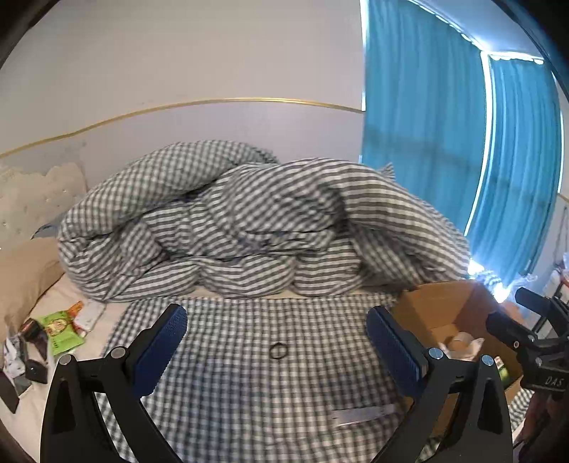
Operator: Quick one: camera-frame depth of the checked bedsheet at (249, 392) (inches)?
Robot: 13.0 in
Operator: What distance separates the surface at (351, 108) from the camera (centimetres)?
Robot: 113.0 cm
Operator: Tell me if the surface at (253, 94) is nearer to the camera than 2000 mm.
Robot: yes
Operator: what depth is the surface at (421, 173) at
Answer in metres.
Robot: 1.441 m
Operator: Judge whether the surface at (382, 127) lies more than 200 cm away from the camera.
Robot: no
